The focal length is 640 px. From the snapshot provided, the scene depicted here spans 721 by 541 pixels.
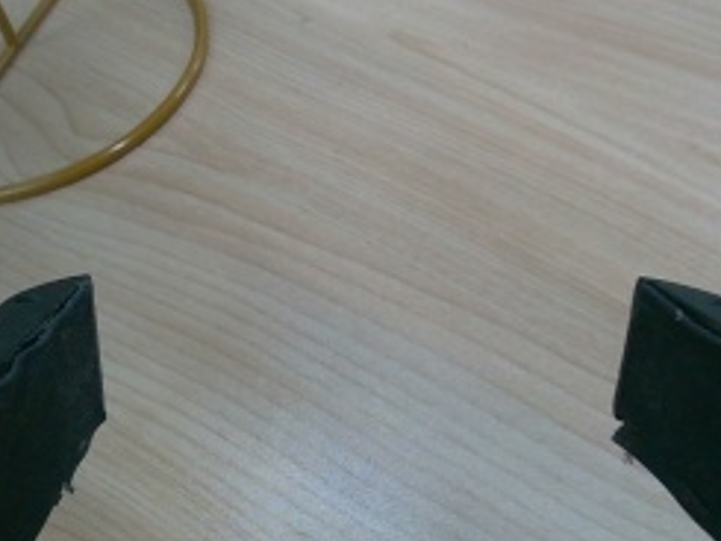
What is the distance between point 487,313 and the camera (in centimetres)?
19.1

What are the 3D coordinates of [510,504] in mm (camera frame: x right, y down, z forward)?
(37, 58, 163)

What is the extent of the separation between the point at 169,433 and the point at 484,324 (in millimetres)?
94

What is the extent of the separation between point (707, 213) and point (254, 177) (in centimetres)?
14.7

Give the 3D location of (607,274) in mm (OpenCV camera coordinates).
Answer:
(74, 1, 200)

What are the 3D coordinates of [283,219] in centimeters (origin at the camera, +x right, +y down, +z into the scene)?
(-2.5, -1.7, 20.6)

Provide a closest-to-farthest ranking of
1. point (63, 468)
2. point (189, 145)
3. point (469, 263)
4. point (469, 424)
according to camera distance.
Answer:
point (63, 468)
point (469, 424)
point (469, 263)
point (189, 145)

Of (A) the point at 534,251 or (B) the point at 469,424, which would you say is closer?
(B) the point at 469,424

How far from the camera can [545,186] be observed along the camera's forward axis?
0.713 feet

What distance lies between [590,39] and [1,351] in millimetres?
249

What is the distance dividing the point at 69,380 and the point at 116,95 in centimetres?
17.9

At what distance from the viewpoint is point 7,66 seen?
0.782ft

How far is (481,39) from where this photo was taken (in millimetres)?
255

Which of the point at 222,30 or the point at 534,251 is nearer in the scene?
the point at 534,251

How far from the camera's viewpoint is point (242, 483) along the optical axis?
0.162 meters

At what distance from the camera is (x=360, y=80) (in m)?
0.241

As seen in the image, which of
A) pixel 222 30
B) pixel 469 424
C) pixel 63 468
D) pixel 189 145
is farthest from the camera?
pixel 222 30

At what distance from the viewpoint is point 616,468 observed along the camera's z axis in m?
0.169

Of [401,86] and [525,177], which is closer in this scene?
[525,177]

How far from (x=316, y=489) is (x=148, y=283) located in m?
0.080

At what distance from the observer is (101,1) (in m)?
0.261

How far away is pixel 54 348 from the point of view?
0.255 feet

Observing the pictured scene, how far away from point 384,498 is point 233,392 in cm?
4.9
